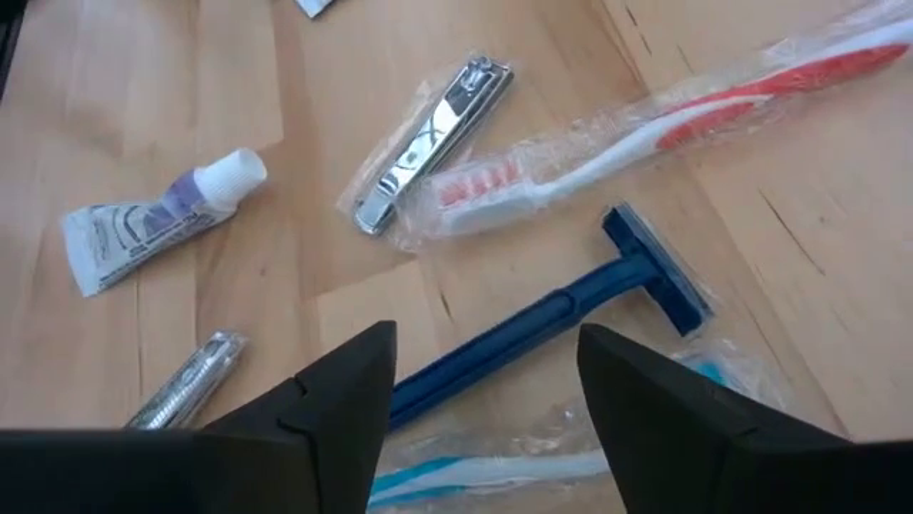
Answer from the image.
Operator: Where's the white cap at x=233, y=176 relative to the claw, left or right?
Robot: Hmm, left.
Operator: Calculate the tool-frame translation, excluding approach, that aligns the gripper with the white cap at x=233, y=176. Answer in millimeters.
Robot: The alignment correction needed for the white cap at x=233, y=176 in the gripper's frame is 95 millimeters left and 24 millimeters up.
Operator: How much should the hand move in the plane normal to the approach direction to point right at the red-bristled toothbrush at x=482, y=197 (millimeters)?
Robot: It's 1 millimeter left and 23 millimeters up in the gripper's frame.
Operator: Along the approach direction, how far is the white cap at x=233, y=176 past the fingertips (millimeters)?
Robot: Around 81 millimeters forward.
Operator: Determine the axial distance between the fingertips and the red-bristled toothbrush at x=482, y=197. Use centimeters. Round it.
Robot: Still 5 centimeters.
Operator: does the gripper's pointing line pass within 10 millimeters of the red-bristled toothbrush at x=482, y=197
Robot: No.
